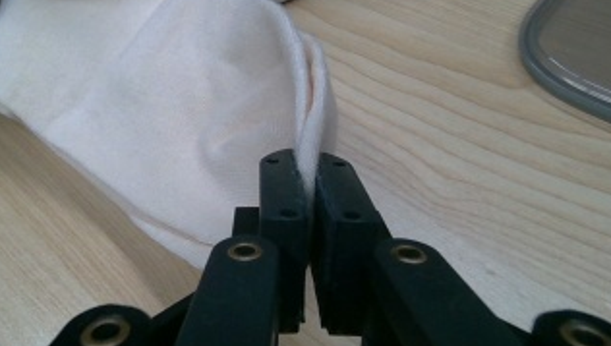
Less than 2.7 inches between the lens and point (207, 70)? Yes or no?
no

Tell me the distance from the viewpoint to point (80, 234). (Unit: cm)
Close to 14.5 centimetres.

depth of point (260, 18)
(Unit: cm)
Roughly 12.8 centimetres.

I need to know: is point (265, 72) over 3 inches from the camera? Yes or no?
yes

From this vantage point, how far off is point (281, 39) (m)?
Depth: 0.124 metres.

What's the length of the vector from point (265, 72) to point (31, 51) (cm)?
My estimate is 8.9 centimetres.

